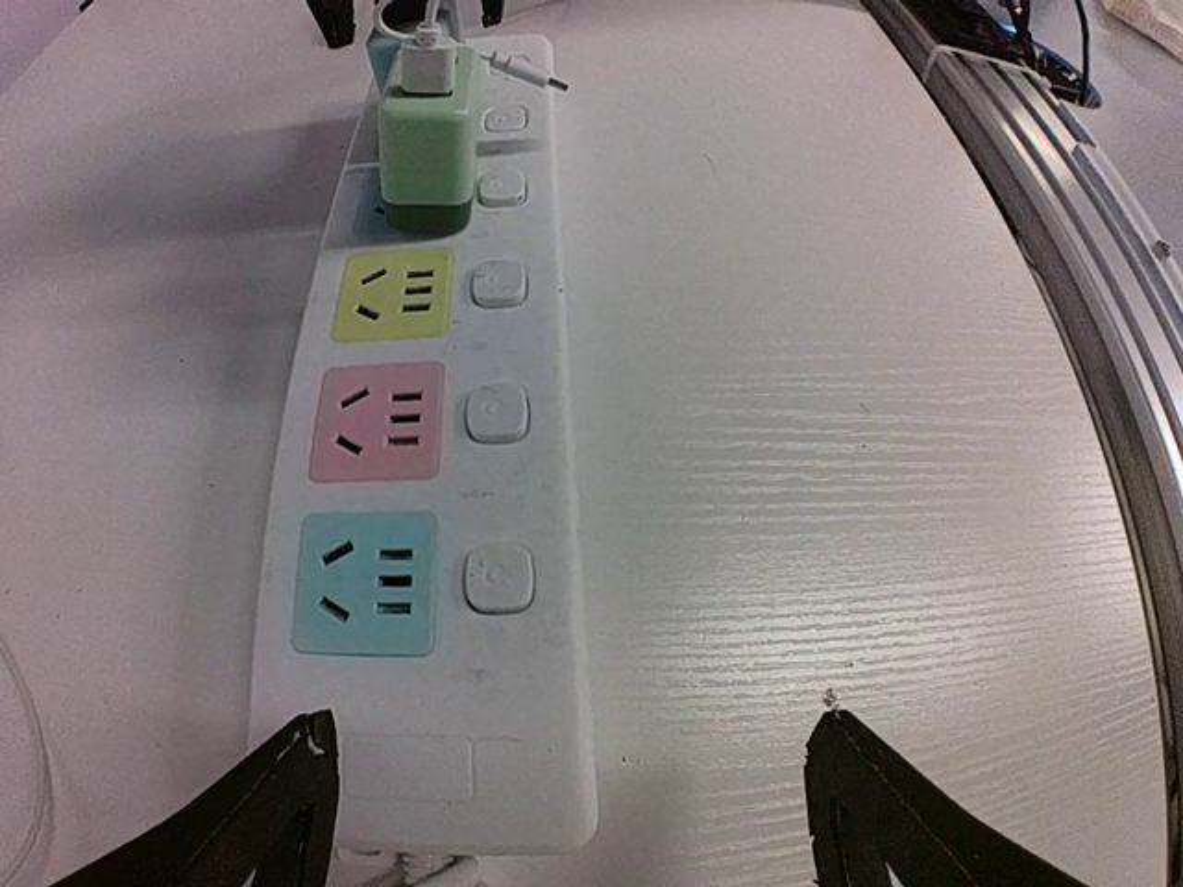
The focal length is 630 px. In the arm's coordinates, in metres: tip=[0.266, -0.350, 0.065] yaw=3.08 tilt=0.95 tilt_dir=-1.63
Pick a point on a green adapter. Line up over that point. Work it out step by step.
Green adapter: pixel (426, 130)
Going straight down, the gripper lands at: (573, 758)
Error right in the picture ≈ -0.038 m
Error up in the picture ≈ 0.141 m
Picture right, in the arm's axes = (cos(yaw), sin(yaw)) = (cos(3.08), sin(3.08)) = (-0.998, 0.062)
Picture up, in the arm's axes = (-sin(yaw), cos(yaw)) = (-0.062, -0.998)
Move = error right * picture right + error up * picture up = -0.038 * (-0.998, 0.062) + 0.141 * (-0.062, -0.998) = (0.029, -0.143) m
Target = tip + move = (0.266, -0.350) + (0.029, -0.143) = (0.295, -0.493) m
Length of the move = sqrt(0.029^2 + (-0.143)^2) = 0.146 m
Lined up before the move (within 0.02 m)? 0.146 >= 0.02, so no
